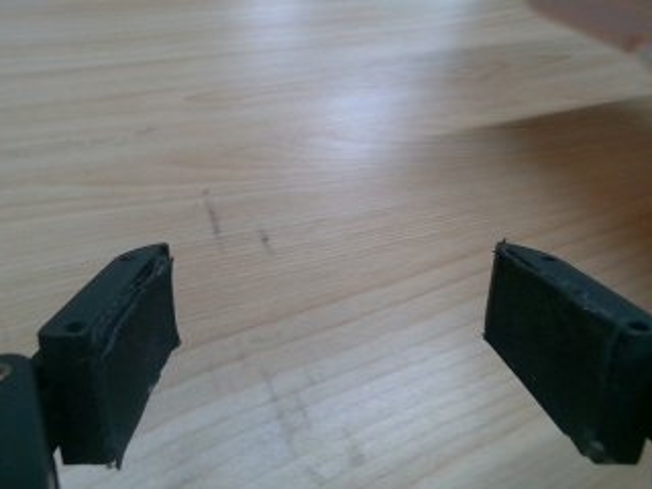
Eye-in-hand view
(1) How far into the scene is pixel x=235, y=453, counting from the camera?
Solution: 0.150 m
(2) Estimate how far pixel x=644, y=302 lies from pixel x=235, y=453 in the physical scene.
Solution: 0.211 m
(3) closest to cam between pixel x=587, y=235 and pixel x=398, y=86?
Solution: Pixel x=587, y=235
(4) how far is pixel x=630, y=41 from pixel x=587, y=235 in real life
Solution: 0.106 m
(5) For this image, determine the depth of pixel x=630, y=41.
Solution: 0.187 m
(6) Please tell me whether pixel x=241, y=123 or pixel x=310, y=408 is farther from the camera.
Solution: Pixel x=241, y=123
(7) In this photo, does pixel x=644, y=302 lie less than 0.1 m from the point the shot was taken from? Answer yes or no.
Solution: No
